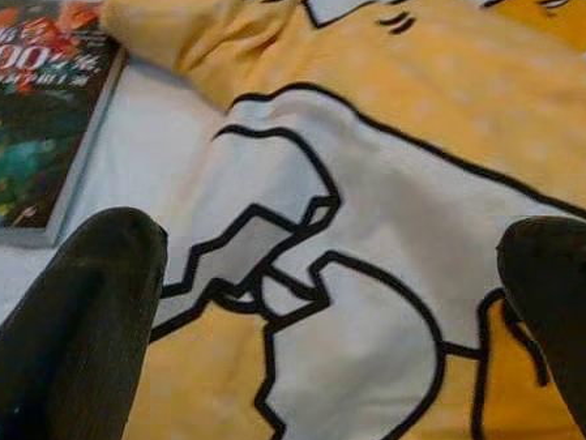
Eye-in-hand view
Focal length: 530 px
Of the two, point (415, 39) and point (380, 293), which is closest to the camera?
point (380, 293)
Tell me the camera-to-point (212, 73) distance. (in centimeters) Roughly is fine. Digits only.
32
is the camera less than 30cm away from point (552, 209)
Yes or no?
Yes
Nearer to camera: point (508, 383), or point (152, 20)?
point (508, 383)
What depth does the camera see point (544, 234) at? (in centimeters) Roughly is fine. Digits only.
9
